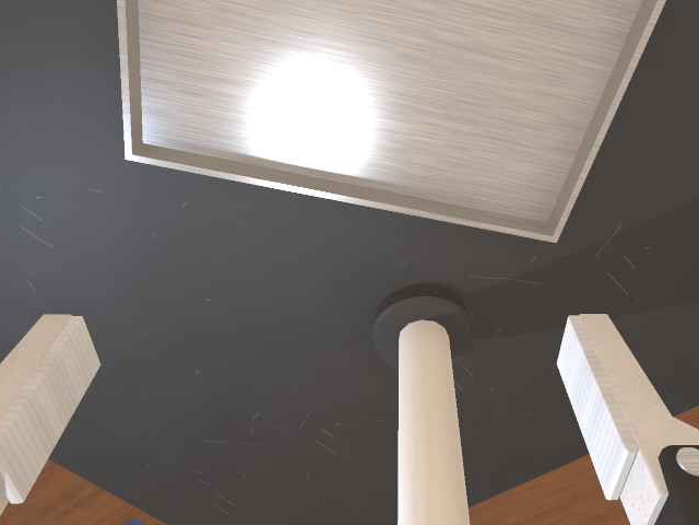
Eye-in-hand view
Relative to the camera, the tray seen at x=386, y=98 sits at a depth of 15.4 in.
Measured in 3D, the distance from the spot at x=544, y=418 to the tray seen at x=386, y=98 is 14.3 in.
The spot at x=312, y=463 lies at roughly 24.7 in from the camera.
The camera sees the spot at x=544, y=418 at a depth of 22.2 in.
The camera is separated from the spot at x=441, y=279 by 18.8 in.
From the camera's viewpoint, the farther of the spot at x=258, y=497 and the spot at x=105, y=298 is the spot at x=258, y=497.
